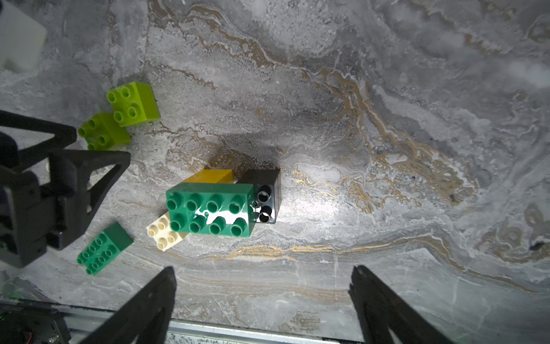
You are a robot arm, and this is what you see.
1. Give me the side offset to the started giraffe at (210, 208), measured from the fingertips.
40 mm left
2. need to line up on the black brick at (266, 200), how much each way
1 mm left, 2 mm up
3. How far does the TCP still need to travel forward to reach the level of the black brick at (266, 200)?
58 mm
4. Determine the axial distance between the fingertips and the started giraffe at (210, 208).
45 mm
5. Find how much the started giraffe at (210, 208) is above or below the end effector axis, per the wrist camera.
5 mm up
